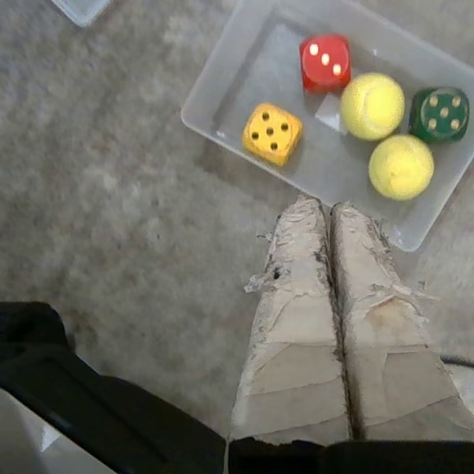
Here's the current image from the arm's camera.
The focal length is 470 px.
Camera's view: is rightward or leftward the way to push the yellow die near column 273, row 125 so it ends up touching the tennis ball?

rightward

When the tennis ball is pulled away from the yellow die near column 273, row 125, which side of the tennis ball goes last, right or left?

left

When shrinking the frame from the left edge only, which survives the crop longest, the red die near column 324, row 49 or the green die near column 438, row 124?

the green die

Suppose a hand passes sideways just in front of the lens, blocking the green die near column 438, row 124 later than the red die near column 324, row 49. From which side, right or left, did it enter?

left

